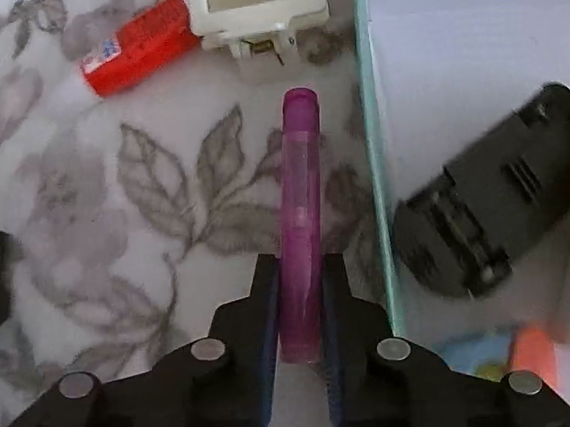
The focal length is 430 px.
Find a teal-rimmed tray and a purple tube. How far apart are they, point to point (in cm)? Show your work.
Teal-rimmed tray: pixel (367, 49), depth ≈ 12.8 cm
Purple tube: pixel (301, 213), depth ≈ 11.9 cm
Offset in the image plane ≈ 5.3 cm
Depth offset = 12.8 − 11.9 = 0.9 cm
Total distance = √(offset in the image plane² + depth offset²) = √(5.3² + 0.9²) = 5.4 cm
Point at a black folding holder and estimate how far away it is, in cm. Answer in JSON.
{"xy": [489, 193], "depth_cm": 10.9}
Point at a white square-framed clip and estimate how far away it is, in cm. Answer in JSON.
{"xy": [257, 3], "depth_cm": 14.9}
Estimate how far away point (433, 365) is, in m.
0.070
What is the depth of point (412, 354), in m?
0.073
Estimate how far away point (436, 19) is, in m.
0.155
